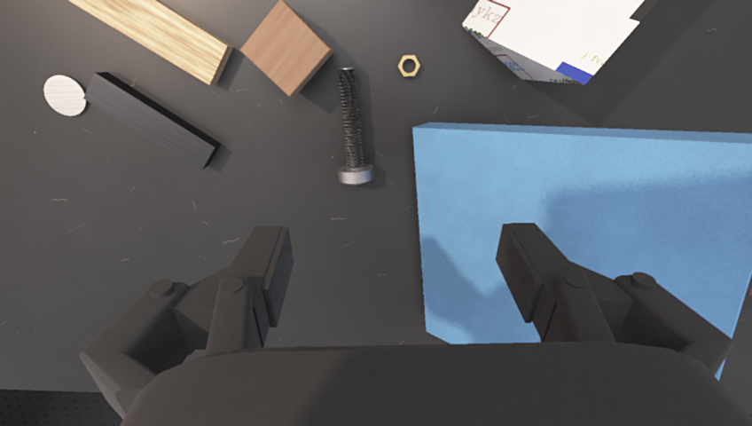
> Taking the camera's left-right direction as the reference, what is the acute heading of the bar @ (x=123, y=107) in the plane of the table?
about 36 degrees
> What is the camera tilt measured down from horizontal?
about 68 degrees
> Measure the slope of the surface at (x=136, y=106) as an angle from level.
about 0 degrees
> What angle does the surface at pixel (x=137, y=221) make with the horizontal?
about 0 degrees
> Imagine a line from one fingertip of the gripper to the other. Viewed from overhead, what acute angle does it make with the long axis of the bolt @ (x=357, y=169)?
about 86 degrees
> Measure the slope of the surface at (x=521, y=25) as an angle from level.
about 55 degrees
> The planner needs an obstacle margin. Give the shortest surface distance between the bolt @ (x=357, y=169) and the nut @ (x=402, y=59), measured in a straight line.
about 2 cm
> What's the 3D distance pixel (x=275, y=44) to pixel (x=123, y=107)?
about 9 cm
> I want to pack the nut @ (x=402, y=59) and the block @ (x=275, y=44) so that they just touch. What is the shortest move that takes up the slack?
about 3 cm
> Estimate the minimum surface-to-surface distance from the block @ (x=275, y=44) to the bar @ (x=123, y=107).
about 5 cm
